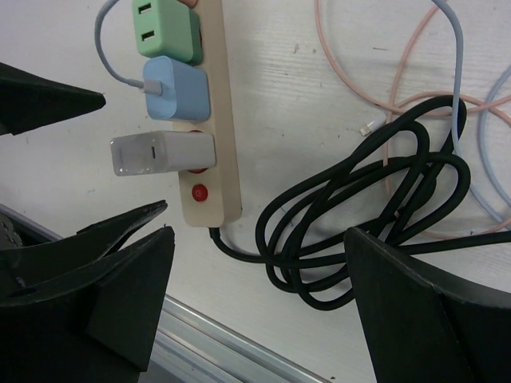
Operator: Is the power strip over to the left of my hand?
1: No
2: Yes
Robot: 2
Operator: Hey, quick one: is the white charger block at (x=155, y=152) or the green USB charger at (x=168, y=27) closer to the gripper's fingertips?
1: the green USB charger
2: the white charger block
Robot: 2
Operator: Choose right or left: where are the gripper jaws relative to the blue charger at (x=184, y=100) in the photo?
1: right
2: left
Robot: 1
